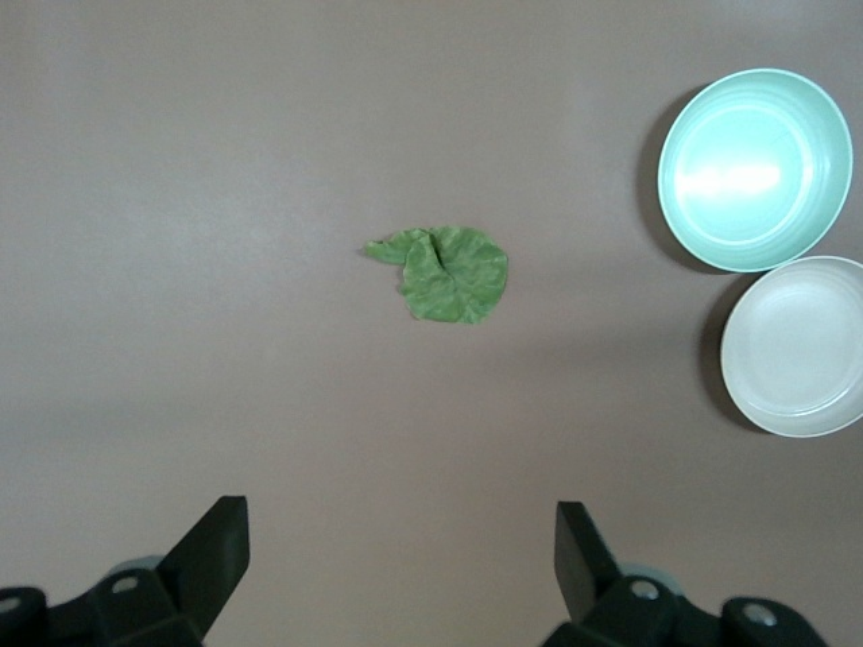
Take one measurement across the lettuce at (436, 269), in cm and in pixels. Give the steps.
Actual size ≈ 9.7 cm
Opposite edges: (436, 228), (436, 321)
Size in the image = 321 − 228 = 93 px
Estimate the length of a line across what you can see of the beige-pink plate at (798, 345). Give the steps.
Actual size ≈ 19.0 cm
Opposite edges: (791, 263), (791, 437)
Size in the image = 437 − 263 = 174 px
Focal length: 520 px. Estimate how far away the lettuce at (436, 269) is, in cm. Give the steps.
Depth = focal length × actual size ÷ size in the image = 520 × 9.7 ÷ 93 = 54.2 cm
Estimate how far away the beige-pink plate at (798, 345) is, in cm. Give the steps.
Depth = focal length × actual size ÷ size in the image = 520 × 19.0 ÷ 174 = 56.8 cm
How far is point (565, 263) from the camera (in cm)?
55.6
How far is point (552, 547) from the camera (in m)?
0.609
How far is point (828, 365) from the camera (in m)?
0.568
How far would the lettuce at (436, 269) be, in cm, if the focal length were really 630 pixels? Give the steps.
Depth = focal length × actual size ÷ size in the image = 630 × 9.7 ÷ 93 = 65.7 cm
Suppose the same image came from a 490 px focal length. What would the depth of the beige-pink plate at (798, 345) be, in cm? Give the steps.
Depth = focal length × actual size ÷ size in the image = 490 × 19.0 ÷ 174 = 53.5 cm
